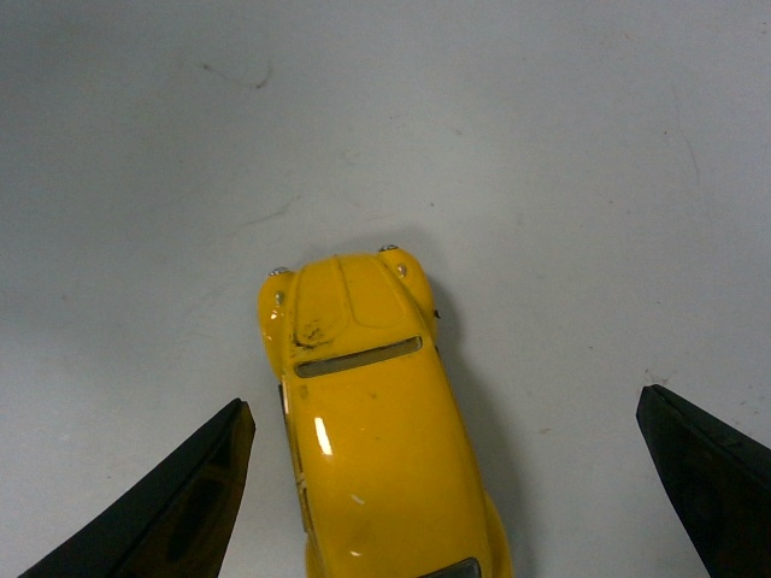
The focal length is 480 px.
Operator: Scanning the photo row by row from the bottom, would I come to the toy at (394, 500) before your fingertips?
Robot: Yes.
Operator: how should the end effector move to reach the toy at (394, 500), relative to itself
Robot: Left 6 mm, down 17 mm, back 11 mm.
